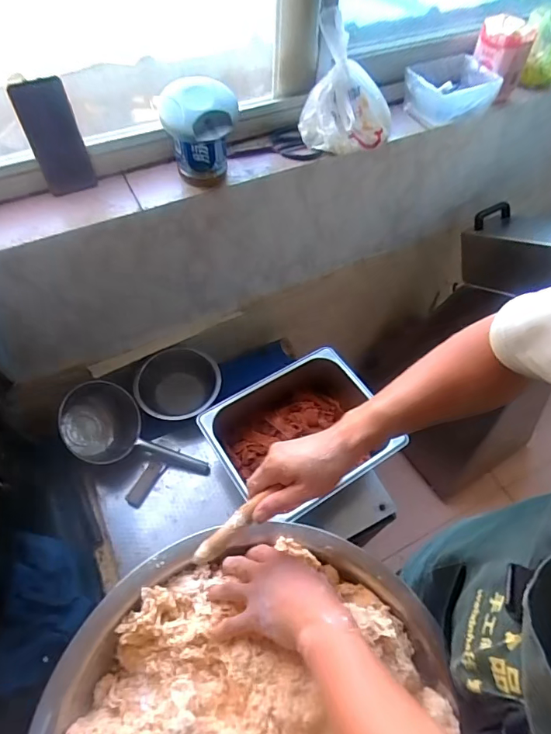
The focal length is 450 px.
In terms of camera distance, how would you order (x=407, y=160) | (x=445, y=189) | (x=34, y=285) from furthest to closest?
(x=445, y=189)
(x=407, y=160)
(x=34, y=285)

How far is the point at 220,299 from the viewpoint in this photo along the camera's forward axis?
100.0 cm

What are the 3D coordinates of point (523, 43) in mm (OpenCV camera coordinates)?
(469, -613, 850)

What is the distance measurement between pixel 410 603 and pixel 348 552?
0.295 ft

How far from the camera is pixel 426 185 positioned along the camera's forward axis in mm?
1029

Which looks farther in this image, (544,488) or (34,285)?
(544,488)

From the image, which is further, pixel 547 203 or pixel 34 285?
pixel 547 203

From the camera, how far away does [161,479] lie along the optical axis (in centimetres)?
92.6

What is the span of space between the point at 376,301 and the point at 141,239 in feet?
2.425

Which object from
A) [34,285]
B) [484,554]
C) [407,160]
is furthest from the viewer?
[407,160]

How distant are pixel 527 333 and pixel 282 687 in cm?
41.5

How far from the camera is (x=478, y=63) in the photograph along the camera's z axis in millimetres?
901

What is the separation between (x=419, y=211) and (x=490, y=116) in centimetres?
23.2

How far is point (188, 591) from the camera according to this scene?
54.2cm

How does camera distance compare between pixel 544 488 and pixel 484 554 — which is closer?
pixel 484 554

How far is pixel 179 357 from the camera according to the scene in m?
1.022

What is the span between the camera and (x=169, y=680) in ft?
1.648

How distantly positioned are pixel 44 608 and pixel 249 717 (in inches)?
17.62

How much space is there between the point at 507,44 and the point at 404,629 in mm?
1015

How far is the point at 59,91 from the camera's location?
2.233 ft

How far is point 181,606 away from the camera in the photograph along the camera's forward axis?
538mm

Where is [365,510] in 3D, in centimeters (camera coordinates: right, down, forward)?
(18.1, 28.9, 90.1)

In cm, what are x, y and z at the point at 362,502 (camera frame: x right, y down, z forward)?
(17.5, 27.2, 90.3)
